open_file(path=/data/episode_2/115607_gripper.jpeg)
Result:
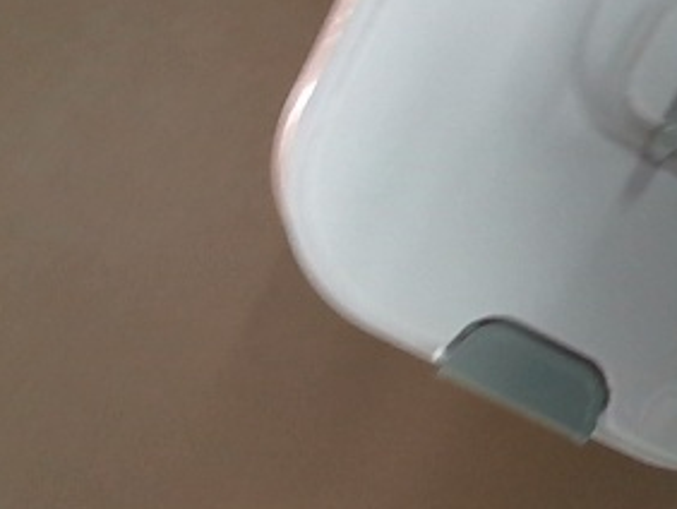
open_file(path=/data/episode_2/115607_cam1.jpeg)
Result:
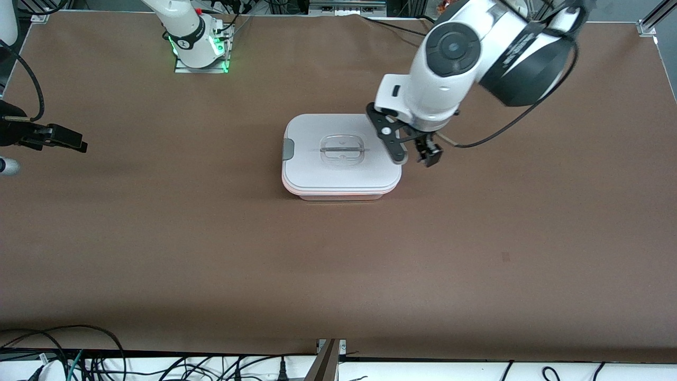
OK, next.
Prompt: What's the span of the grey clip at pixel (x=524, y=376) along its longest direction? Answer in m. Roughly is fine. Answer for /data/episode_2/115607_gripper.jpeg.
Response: 0.06

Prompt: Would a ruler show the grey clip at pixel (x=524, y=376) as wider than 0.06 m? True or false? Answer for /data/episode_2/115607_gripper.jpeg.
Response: False

